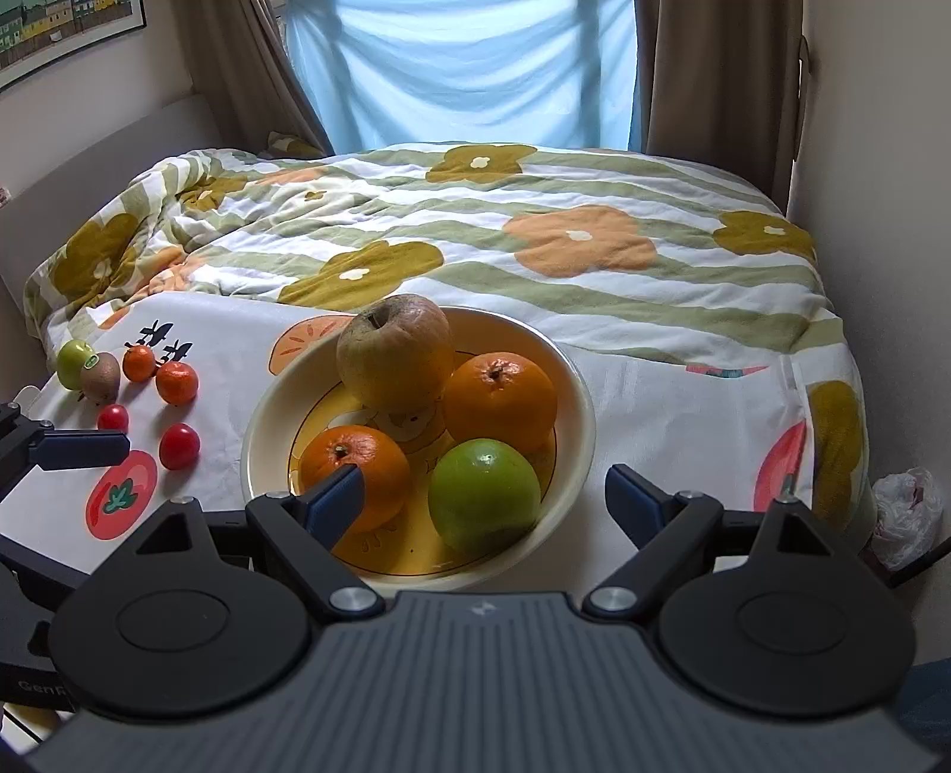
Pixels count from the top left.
width of the green apple? Answer in inches.
Answer: Approx. 1.7 in
